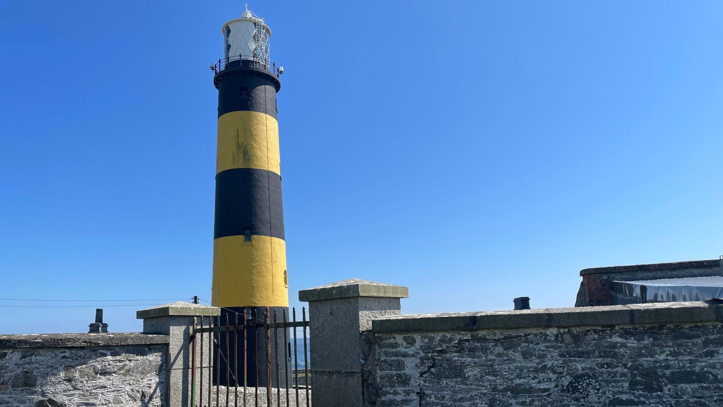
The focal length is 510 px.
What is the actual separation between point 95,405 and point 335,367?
3120 millimetres

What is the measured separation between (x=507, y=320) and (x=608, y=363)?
972 millimetres

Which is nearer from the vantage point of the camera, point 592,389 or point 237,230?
point 592,389

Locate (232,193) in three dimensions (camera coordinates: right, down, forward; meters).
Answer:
(-3.61, -0.28, 14.25)

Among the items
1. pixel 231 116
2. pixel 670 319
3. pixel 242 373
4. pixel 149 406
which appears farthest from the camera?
pixel 231 116

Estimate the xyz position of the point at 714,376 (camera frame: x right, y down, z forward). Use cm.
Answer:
(313, 153, 450)

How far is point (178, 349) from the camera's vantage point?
22.9 ft

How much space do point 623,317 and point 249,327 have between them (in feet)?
13.7

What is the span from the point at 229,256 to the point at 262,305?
5.29 feet

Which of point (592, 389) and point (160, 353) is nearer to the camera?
point (592, 389)

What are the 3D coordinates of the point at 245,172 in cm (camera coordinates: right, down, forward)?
(-331, -88, 1445)

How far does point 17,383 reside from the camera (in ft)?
19.6

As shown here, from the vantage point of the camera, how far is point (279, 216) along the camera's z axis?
14.9 metres

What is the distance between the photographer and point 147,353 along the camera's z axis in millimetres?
6695

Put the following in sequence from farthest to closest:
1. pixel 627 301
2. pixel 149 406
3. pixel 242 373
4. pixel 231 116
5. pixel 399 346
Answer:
pixel 231 116
pixel 242 373
pixel 627 301
pixel 149 406
pixel 399 346

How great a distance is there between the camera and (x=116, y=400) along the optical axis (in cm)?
638

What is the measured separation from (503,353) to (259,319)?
981 centimetres

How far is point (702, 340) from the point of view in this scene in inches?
179

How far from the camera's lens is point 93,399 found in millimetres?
6254

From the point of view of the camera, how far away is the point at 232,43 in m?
16.7

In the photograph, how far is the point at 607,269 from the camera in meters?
11.5

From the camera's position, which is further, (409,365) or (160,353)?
(160,353)

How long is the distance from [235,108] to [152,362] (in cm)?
990
